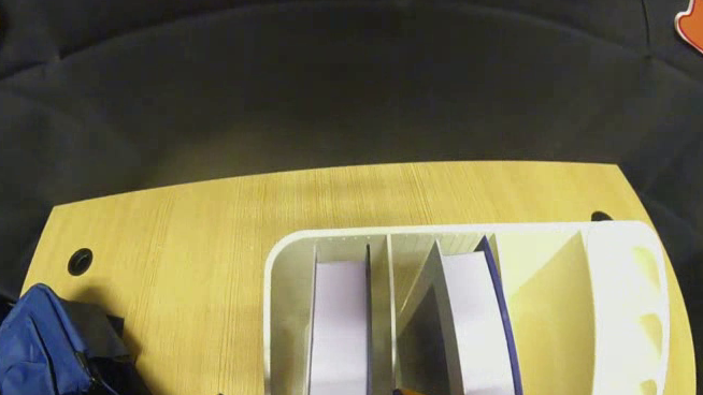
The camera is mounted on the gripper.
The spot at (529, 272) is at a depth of 12.2 inches.
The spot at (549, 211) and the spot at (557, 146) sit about 5.0 inches from each other.
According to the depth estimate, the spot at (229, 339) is 14.3 inches from the camera.
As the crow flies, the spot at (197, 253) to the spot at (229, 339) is 6.0 inches.
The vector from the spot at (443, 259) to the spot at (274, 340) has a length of 5.4 inches.
